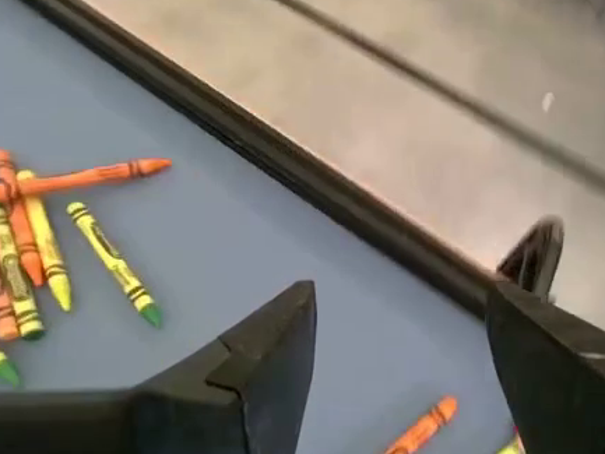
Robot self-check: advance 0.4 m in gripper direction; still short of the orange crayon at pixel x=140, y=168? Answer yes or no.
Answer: no
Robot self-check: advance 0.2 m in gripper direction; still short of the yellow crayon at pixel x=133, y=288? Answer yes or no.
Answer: no
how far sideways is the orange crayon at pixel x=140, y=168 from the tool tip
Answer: left 14.2 cm
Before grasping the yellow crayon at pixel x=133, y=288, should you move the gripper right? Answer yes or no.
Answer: no
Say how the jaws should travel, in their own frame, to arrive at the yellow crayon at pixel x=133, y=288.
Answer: left 12.6 cm, then down 5.4 cm, then forward 10.8 cm
